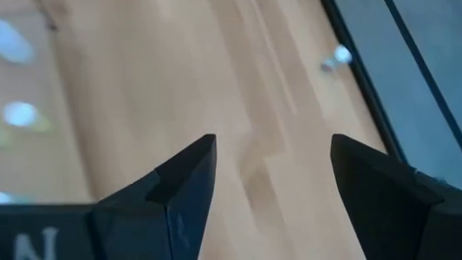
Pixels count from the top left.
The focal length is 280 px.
The gap from the gripper tips to the white cap at [21, 113] is around 32.2 cm.
